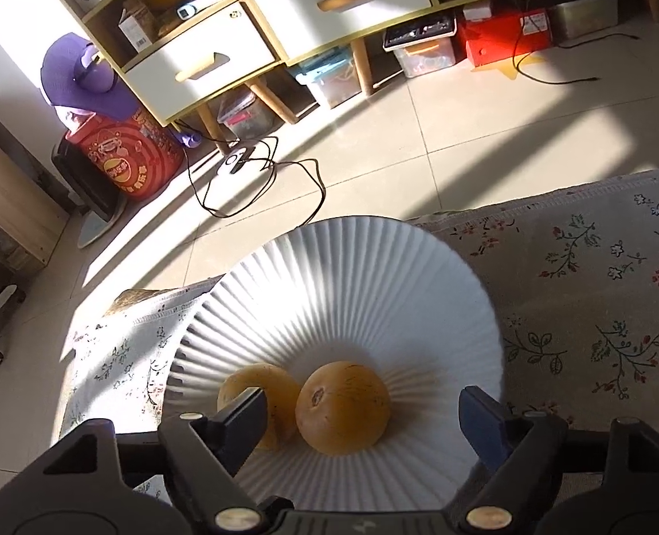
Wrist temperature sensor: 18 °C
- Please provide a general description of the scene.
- Two round, yellow-orange fruits rest in a large white dish on a cloth-covered surface, with a pair of dark gripper jaws at the near edge. Beyond it is a sunlit tiled floor with black cables lying on it. A cabinet with wooden legs stands at the back, with storage containers beneath it and a purple hat and a red container beside it.
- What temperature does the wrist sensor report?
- The wrist sensor reports a temperature of 18 °C.
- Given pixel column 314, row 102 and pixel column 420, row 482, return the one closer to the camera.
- Pixel column 420, row 482, I think.
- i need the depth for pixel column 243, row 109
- 107.9 centimeters, roughly.
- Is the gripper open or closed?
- The gripper is open.
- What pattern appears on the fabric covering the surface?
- A floral pattern of sprigs and leaves
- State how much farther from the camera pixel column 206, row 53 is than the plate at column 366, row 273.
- Roughly 64.2 centimeters farther from the camera.
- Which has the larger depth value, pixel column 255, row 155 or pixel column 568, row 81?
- That's pixel column 255, row 155.
